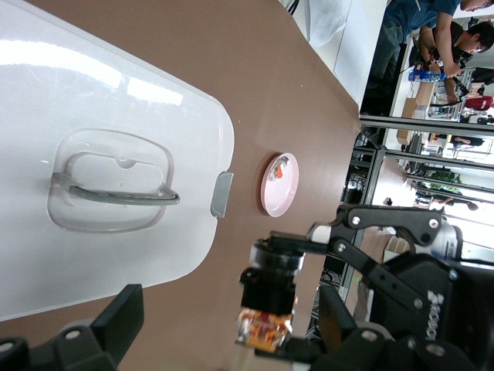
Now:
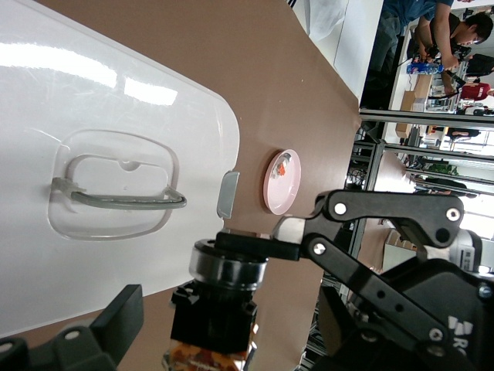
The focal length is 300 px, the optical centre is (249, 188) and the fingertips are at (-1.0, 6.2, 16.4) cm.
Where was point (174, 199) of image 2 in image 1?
[168, 196]
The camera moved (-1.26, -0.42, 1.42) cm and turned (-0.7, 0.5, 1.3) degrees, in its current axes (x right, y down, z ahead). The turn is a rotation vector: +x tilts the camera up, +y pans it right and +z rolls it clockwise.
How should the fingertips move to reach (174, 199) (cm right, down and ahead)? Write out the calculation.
In image 1: (168, 196)
Lens distortion: small
Without the rotation = (168, 196) rotated by (0.7, -0.5, -1.3) degrees = (165, 194)
Shift in x = 165 - 174 = -9 px, too small to triangulate
Depth by eye ≈ 29.3 cm
Right of the camera = (x - centre x) × depth / focal length = (174 - 249) × 29.3 / 300 = -7.3 cm
Down from the camera = (y - centre y) × depth / focal length = (199 - 188) × 29.3 / 300 = 1.1 cm
Offset = (right, down, depth) - fingertips = (-7.3, 1.1, 29.3) - (-1.0, 6.2, 16.4) = (-6.3, -5.1, 12.9) cm
Between the fingers? no
